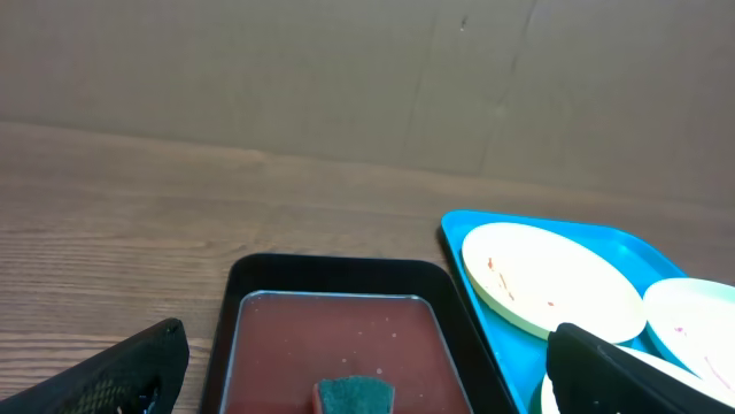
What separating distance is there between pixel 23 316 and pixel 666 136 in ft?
2.98

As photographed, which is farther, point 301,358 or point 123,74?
point 123,74

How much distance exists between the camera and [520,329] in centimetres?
34.7

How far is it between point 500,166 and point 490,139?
5.5cm

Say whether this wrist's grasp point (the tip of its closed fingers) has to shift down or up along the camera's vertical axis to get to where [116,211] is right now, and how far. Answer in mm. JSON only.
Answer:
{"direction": "up", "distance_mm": 31}

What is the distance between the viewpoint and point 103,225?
369 mm

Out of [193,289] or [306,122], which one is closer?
[193,289]

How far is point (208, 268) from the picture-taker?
13.59 inches

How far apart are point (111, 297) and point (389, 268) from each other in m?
0.23

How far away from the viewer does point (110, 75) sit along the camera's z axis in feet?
1.67

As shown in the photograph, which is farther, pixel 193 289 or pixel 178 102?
pixel 178 102

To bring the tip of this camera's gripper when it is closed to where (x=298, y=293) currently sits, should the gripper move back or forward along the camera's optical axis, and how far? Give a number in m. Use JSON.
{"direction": "forward", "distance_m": 0.239}

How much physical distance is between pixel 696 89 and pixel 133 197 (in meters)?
0.87

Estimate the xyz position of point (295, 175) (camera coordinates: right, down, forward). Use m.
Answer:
(-0.107, -0.047, 0.538)

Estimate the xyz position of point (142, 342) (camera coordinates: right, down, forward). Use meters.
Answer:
(-0.047, 0.028, 0.077)

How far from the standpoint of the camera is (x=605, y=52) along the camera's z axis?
57.9 cm

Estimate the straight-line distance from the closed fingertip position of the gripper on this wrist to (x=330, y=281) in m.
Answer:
0.25

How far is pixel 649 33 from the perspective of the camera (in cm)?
57.3

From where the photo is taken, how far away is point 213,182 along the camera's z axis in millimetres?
481

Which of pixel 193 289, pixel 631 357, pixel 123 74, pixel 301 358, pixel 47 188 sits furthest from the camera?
pixel 123 74

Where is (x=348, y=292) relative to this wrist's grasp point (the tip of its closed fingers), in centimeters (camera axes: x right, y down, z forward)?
(-1.9, 4.4, 25.0)

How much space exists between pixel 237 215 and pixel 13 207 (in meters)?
0.21

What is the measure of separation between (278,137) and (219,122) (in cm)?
8.8

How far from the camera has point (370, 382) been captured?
240 mm

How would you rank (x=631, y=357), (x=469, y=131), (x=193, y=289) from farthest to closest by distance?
(x=469, y=131) > (x=193, y=289) > (x=631, y=357)

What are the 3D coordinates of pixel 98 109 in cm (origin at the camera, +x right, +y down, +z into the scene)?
(-39.0, -14.1, 52.9)

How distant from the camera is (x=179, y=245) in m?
0.36
